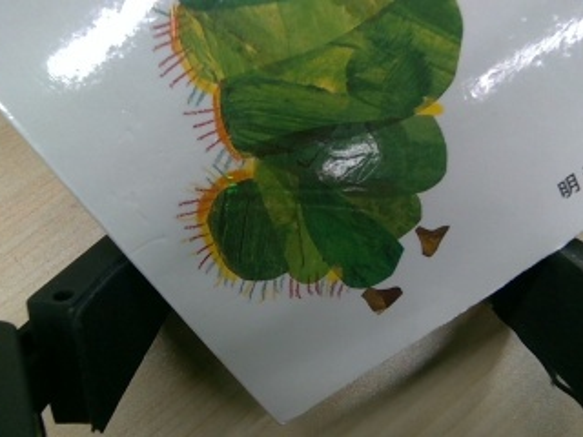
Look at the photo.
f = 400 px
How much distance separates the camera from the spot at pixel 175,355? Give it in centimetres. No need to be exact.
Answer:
10 centimetres from the camera.
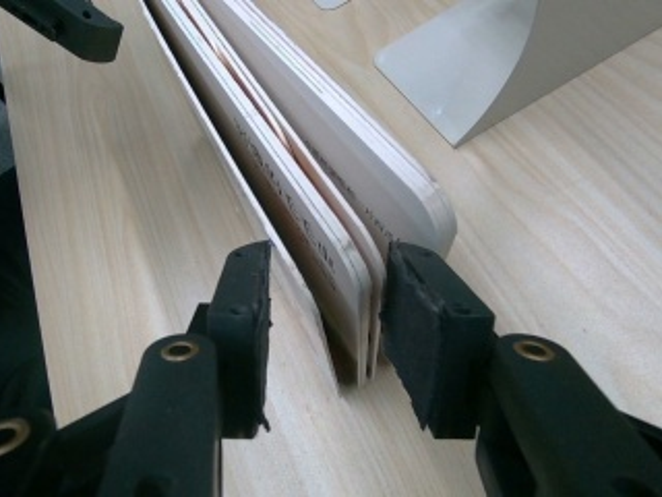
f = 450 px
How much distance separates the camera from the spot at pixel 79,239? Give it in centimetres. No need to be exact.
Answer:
26 centimetres from the camera.
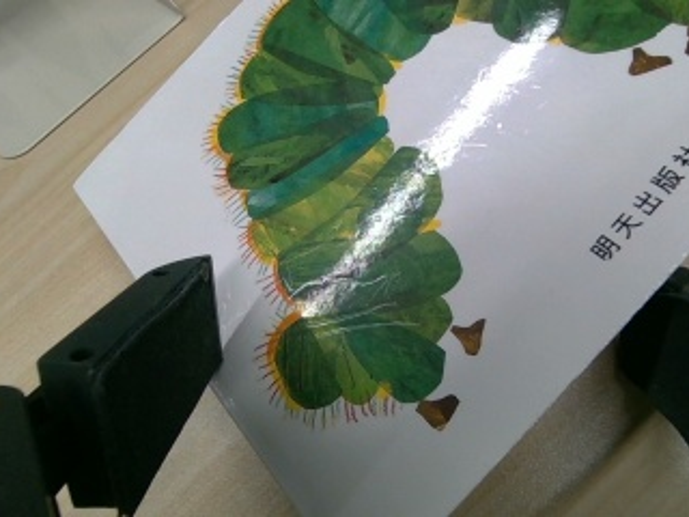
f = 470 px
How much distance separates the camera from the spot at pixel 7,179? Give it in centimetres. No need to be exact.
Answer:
18 centimetres from the camera.
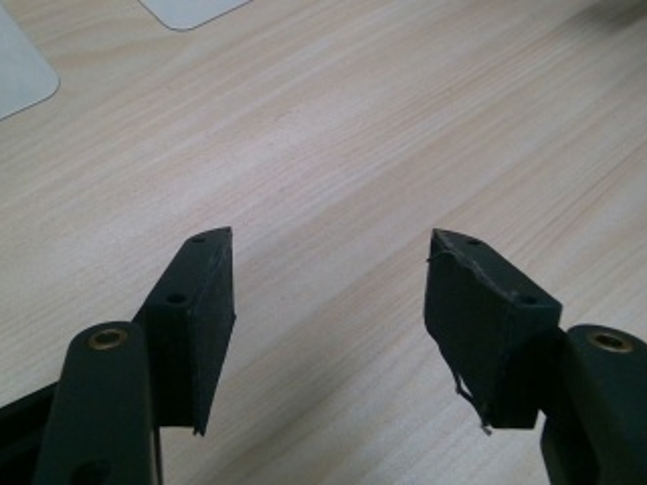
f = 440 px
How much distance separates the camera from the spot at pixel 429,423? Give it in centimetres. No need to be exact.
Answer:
14 centimetres from the camera.
